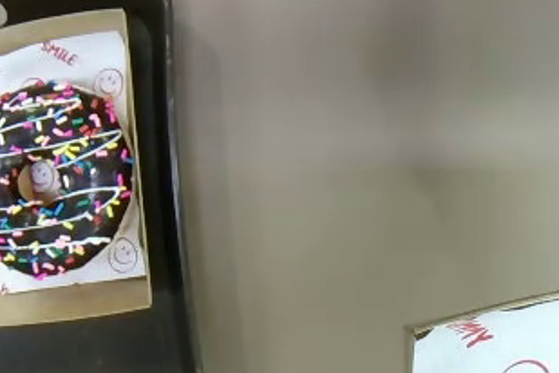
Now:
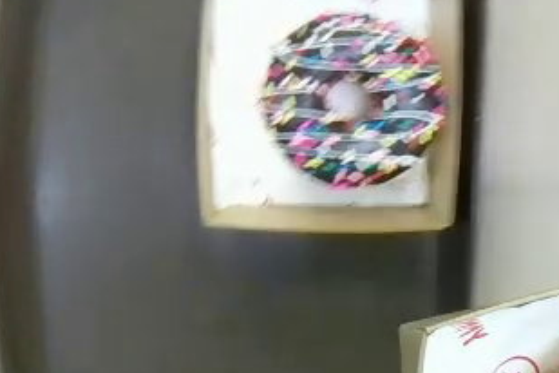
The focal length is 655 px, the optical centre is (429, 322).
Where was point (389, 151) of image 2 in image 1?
[75, 233]
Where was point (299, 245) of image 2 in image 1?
[45, 326]
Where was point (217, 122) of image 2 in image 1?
out of view
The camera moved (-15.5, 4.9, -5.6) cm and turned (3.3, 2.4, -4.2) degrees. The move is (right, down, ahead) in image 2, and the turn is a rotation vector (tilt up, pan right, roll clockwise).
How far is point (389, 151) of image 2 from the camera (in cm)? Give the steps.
In image 1: (75, 233)
Lens distortion: too large to triangulate
Depth ≈ 32.7 cm
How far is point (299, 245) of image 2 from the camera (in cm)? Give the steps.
In image 1: (45, 326)
Lens distortion: too large to triangulate
Depth ≈ 37.2 cm
